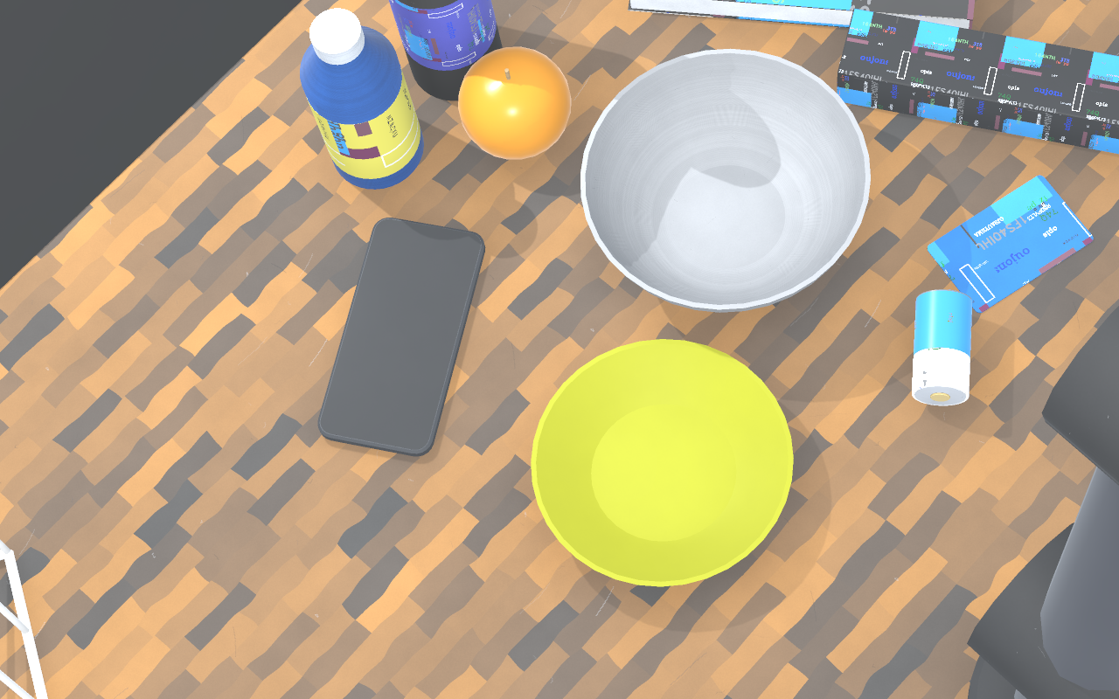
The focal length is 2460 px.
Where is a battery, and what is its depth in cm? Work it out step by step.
Location: (941, 348)
Opposite edges: (940, 405), (944, 290)
Apparent size = sqrt((944 - 940)**2 + (405 - 290)**2) = 115 px
True size ~ 6.8 cm
Distance from the camera = focal length * true size / apparent size = 2460 * 6.8 / 115 = 145.5 cm
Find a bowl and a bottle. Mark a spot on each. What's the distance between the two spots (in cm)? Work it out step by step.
Bowl: pixel (725, 180), depth ~ 151.7 cm
Bottle: pixel (360, 101), depth ~ 144.5 cm
Offset across the image ~ 22.2 cm
Depth offset = 151.7 - 144.5 = 7.2 cm
Distance = sqrt(offset across the image**2 + depth offset**2) = sqrt(22.2**2 + 7.2**2) = 23.3 cm
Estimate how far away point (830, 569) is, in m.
1.42
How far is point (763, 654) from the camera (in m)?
1.41
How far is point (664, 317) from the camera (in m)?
1.49
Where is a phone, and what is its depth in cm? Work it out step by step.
Location: (402, 336)
Opposite edges: (371, 447), (431, 224)
Apparent size = sqrt((431 - 371)**2 + (447 - 224)**2) = 231 px
True size ~ 14.8 cm
Distance from the camera = focal length * true size / apparent size = 2460 * 14.8 / 231 = 157.6 cm
